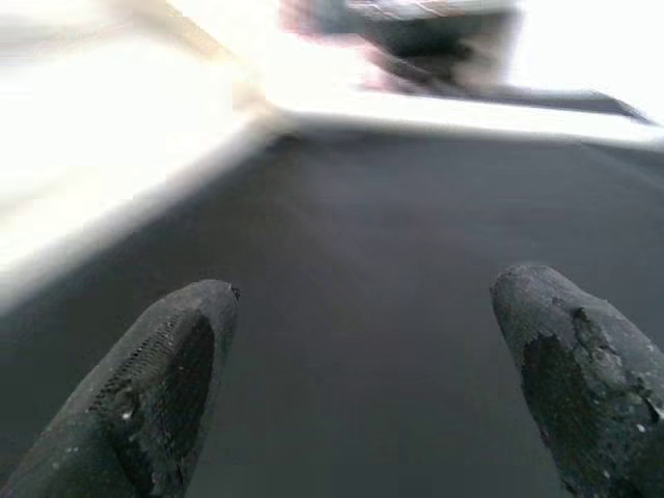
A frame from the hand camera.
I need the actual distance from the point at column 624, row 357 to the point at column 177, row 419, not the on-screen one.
72 mm
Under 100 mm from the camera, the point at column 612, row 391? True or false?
true
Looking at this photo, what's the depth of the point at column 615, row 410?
61 mm
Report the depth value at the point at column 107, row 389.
63 mm
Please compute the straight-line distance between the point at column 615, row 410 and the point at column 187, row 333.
69 mm
